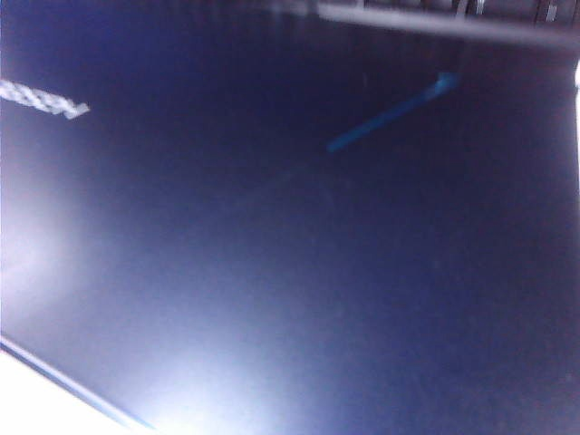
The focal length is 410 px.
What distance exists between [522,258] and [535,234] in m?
0.01

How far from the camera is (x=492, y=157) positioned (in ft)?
0.66

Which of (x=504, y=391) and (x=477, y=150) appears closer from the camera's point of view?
(x=504, y=391)

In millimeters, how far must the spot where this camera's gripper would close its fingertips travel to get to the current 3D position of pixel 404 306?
86

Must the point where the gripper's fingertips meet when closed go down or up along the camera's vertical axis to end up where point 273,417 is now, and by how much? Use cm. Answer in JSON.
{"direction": "down", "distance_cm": 3.6}

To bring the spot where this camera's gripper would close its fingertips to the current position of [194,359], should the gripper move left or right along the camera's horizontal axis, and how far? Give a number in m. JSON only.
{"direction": "left", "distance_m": 0.030}

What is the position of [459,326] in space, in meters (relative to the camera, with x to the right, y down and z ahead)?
(0.063, 0.043, 0.159)

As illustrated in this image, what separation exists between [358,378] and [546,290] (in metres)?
0.08

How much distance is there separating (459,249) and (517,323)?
0.04 metres

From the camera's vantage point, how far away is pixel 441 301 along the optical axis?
164mm

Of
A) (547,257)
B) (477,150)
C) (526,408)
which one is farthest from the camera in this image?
(477,150)

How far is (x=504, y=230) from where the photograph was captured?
0.18 meters

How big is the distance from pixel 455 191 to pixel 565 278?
5.7cm

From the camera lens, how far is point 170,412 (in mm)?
152

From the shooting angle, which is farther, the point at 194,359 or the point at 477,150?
the point at 477,150

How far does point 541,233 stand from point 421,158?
0.06 metres

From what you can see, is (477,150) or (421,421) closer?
(421,421)

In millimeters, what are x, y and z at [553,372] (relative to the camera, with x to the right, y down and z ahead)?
(93, 56, 149)

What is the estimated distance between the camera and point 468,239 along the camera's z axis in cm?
17.8

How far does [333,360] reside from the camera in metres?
0.16

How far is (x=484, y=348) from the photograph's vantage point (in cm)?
15.5

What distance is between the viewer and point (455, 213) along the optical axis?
186 millimetres

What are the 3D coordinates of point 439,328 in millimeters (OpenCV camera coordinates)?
(56, 43, 159)

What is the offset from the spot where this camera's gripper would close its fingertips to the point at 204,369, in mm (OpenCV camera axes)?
(-26, 21, 62)

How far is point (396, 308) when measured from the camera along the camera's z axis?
164mm

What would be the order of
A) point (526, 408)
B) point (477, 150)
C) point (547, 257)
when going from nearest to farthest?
point (526, 408), point (547, 257), point (477, 150)

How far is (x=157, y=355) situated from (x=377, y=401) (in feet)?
0.28
